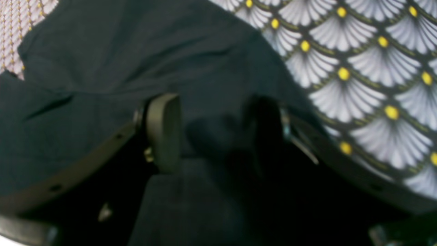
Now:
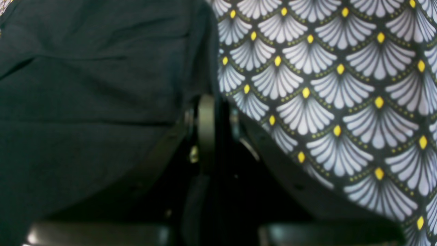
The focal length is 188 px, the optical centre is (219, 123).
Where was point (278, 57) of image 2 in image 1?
[342, 69]
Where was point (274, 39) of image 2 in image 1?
[335, 47]
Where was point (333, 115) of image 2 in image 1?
[433, 139]
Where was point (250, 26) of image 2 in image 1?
[299, 35]
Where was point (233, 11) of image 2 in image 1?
[275, 19]
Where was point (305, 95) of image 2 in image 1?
[388, 115]
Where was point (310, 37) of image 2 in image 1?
[383, 39]
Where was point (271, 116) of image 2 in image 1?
[344, 144]
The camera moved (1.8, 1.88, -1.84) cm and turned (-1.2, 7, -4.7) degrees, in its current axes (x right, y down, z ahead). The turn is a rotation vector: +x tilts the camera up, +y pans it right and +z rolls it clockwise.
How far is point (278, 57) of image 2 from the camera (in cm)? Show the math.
In image 1: (342, 69)
Lens distortion: small
Corrected for the turn = (342, 69) rotated by (1.2, -7, 4.7) degrees = (316, 77)
Shift in x = 316 - 278 = 38 px
Pixels from centre = 316 - 219 = 97 px
Depth = (focal length * move right - pixels from centre * move ahead) / shift = (188 * 1.8 - 97 * (-1.84)) / 38 = (338.4 - (-178.48)) / 38 = 516.88 / 38 = 13.6 cm
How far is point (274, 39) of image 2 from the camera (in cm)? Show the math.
In image 1: (335, 47)
Lens distortion: small
Corrected for the turn = (335, 47) rotated by (1.2, -7, 4.7) degrees = (312, 56)
Shift in x = 312 - 274 = 38 px
Pixels from centre = 312 - 219 = 93 px
Depth = (focal length * move right - pixels from centre * move ahead) / shift = (188 * 1.8 - 93 * (-1.84)) / 38 = (338.4 - (-171.12)) / 38 = 509.52 / 38 = 13.4 cm
